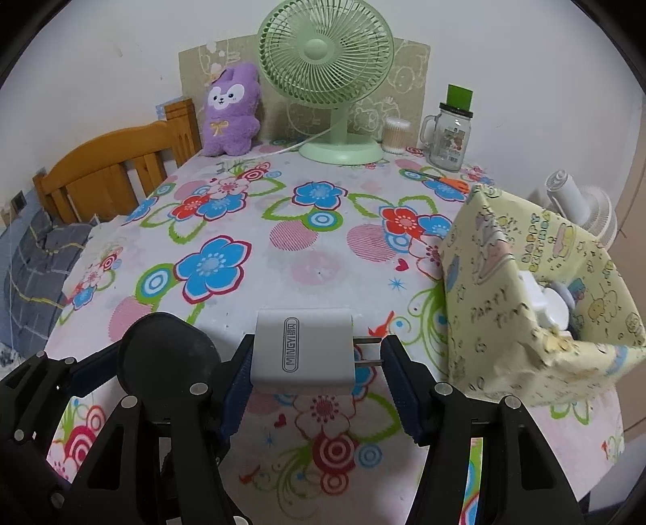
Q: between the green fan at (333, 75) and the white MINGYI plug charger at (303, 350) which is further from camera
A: The green fan
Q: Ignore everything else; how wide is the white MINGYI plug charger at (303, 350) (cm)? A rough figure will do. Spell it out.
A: Four centimetres
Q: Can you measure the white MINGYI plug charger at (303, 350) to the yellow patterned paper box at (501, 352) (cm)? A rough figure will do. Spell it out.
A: Ten centimetres
